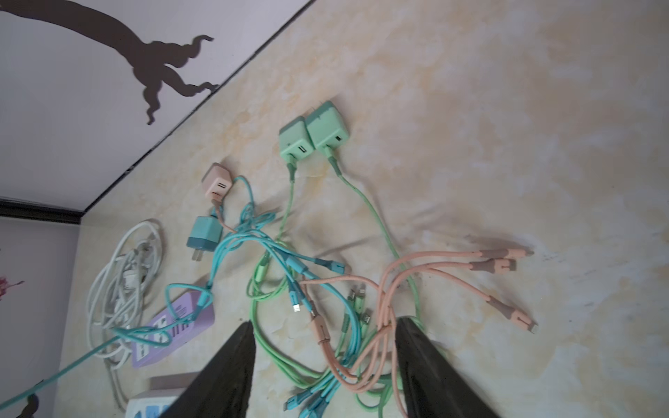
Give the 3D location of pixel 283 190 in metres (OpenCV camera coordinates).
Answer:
(-0.056, -0.010, 0.321)

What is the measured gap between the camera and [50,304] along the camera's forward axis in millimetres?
626

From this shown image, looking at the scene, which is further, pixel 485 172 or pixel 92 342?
pixel 92 342

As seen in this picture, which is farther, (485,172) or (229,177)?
(229,177)

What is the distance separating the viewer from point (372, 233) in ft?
0.806

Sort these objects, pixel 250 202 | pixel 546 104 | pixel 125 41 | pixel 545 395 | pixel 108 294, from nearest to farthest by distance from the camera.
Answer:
pixel 545 395 → pixel 546 104 → pixel 250 202 → pixel 125 41 → pixel 108 294

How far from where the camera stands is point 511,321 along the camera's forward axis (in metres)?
0.177

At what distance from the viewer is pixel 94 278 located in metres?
0.563

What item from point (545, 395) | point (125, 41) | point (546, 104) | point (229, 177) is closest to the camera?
point (545, 395)

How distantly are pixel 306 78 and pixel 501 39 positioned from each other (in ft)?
0.761

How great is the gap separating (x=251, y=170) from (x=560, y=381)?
37.4 centimetres

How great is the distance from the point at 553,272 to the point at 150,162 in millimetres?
695

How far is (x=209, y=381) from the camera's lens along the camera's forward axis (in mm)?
64

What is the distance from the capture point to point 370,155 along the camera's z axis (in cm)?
26.6

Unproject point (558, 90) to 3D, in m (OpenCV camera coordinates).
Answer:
(0.192, -0.083, 0.193)

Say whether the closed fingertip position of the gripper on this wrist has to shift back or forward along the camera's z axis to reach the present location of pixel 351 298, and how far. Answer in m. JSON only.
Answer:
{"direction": "forward", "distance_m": 0.148}

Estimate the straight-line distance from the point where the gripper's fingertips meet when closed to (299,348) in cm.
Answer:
19.8

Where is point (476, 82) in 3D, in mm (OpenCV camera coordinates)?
(146, -105, 226)

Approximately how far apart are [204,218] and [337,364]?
0.267 m

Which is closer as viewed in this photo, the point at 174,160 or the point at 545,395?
the point at 545,395

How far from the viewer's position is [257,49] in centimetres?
45.6

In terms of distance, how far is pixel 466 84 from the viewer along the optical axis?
230 mm

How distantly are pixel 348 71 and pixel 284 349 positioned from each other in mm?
329

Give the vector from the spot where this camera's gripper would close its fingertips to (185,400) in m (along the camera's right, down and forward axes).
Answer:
(-0.035, -0.001, -0.033)

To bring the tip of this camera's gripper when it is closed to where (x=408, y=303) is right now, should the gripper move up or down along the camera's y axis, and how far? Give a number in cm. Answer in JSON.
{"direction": "down", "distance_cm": 4.0}

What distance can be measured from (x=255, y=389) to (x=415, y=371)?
27.6 cm

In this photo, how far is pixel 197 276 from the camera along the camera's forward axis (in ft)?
1.227
